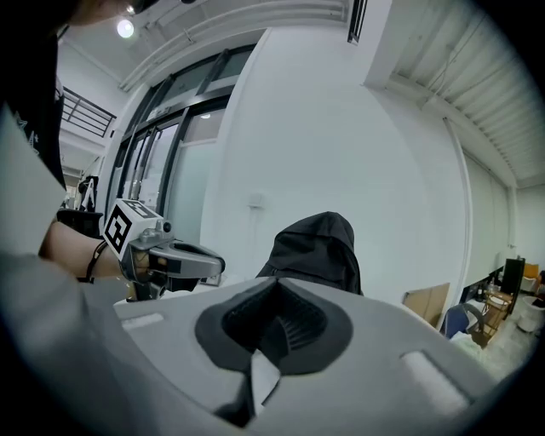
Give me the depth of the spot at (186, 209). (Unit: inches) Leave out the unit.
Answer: 50.7
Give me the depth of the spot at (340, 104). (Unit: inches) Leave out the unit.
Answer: 29.1
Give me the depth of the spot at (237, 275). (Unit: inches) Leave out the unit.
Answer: 28.8
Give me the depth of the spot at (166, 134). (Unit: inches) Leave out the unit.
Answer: 58.0
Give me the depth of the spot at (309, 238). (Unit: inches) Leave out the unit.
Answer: 12.8
